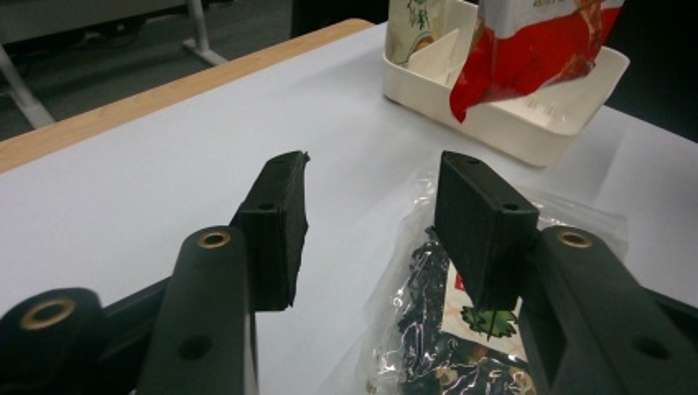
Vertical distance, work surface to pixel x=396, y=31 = 79 mm
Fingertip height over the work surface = 158 mm
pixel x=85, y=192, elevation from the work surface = 0 mm
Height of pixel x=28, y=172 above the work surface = 0 mm
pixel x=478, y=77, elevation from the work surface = 129 mm
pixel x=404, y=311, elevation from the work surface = 21 mm
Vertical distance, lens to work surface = 232 mm
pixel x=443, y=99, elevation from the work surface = 36 mm
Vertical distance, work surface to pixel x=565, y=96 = 32 mm
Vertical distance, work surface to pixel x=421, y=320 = 26 mm
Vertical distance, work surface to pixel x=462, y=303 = 28 mm
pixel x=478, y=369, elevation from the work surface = 28 mm
